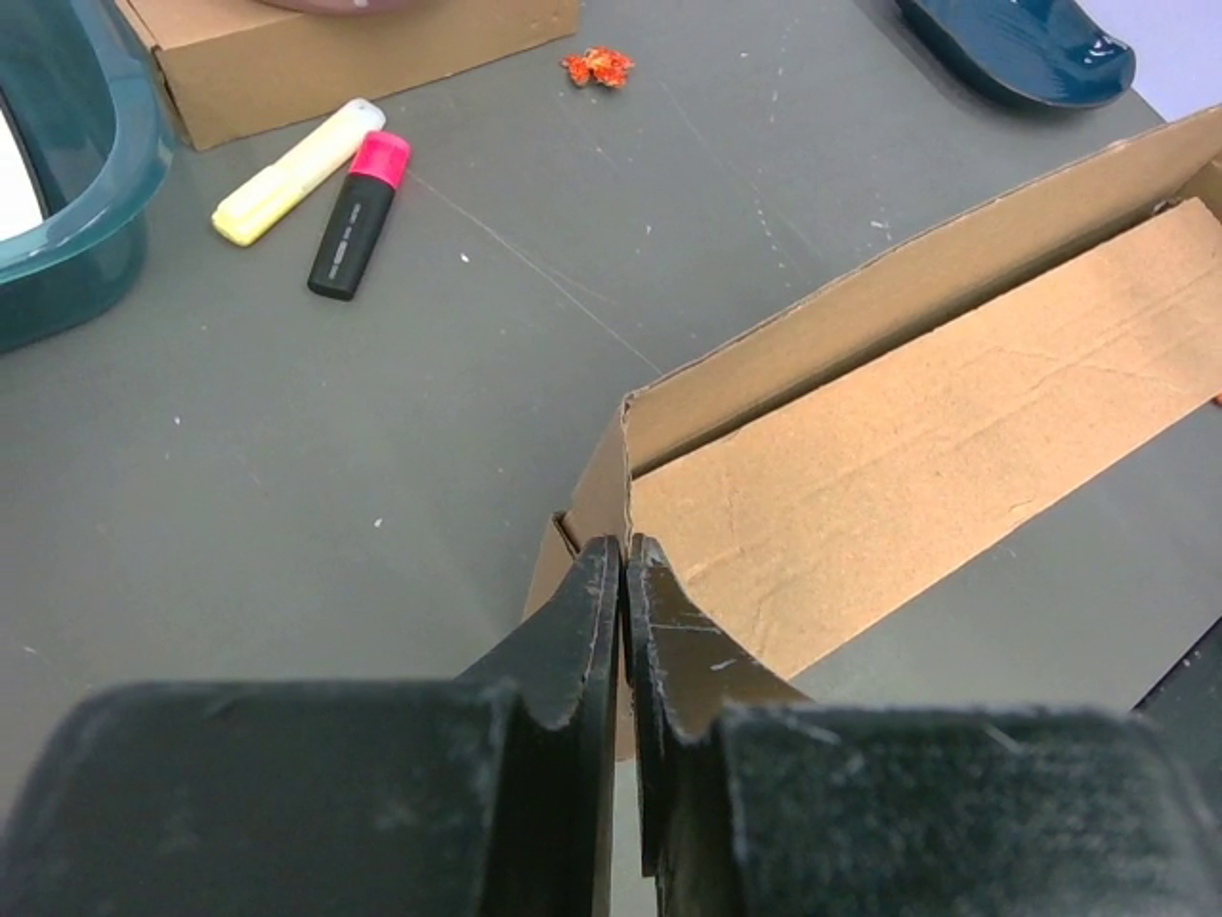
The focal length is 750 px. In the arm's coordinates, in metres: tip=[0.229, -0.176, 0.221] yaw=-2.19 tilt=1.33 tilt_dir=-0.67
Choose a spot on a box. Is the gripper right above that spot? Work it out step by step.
Box: at (249, 67)
Spot straight below the gripper: (535, 702)
Error right in the image ≈ -0.172 m
Error up in the image ≈ 0.306 m
Image right, in the arm's axes = (cos(yaw), sin(yaw)) = (cos(-2.19), sin(-2.19)) = (-0.580, -0.814)
Image up, in the arm's axes = (-sin(yaw), cos(yaw)) = (0.814, -0.580)
Move = error right * image right + error up * image up = -0.172 * (-0.580, -0.814) + 0.306 * (0.814, -0.580) = (0.349, -0.037) m
Target = tip + move = (0.229, -0.176) + (0.349, -0.037) = (0.578, -0.213) m
Length of the move = sqrt(0.349^2 + (-0.037)^2) = 0.351 m
Lined up (within 0.02 m)? 0.351 >= 0.02, so no
